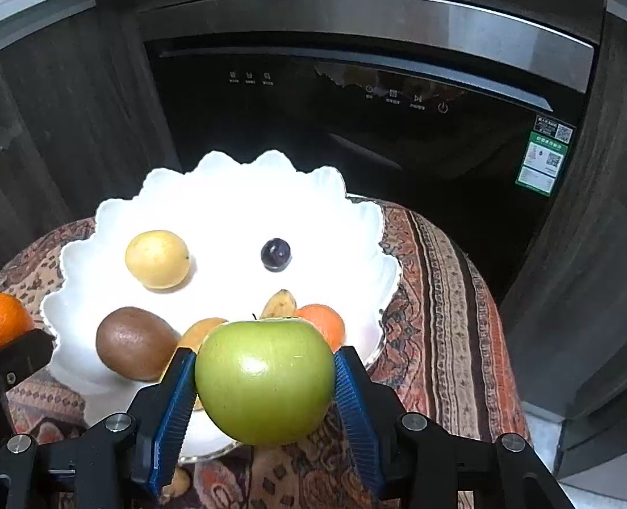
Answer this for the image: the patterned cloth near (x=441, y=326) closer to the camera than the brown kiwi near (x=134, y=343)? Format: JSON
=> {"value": false}
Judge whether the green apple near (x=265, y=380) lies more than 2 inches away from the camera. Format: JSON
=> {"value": true}
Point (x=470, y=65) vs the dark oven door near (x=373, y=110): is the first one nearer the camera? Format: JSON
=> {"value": true}
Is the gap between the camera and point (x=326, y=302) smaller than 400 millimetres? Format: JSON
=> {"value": true}
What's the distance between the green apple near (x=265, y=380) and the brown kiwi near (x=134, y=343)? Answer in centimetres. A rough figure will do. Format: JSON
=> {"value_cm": 17}
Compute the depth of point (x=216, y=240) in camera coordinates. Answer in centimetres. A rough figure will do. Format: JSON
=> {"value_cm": 34}
